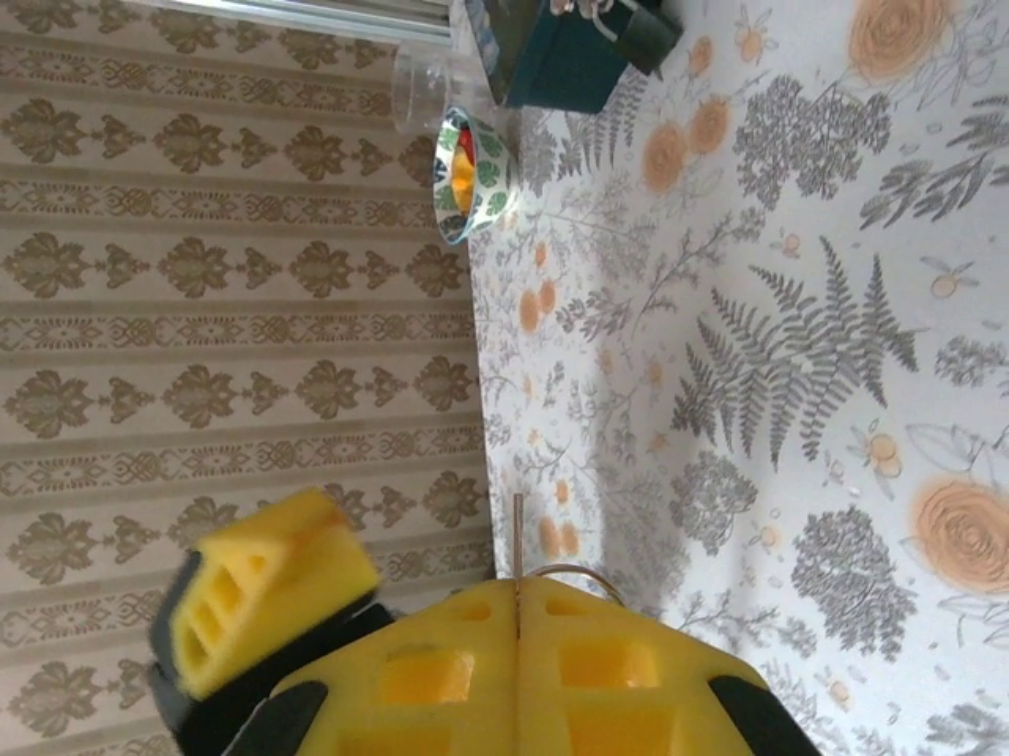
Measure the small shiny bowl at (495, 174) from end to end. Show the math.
Actual size: about 9.4 cm
Edges: (475, 118), (475, 230)
Apparent size = 230 - 118 = 112 px
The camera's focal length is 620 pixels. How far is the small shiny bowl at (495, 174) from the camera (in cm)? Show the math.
Depth = focal length * actual size / apparent size = 620 * 9.4 / 112 = 52.0 cm
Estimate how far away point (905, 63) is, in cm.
23.2
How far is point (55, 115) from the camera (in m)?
0.643
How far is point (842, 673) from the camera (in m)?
0.272
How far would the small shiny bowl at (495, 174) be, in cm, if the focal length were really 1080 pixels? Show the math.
Depth = focal length * actual size / apparent size = 1080 * 9.4 / 112 = 90.6 cm
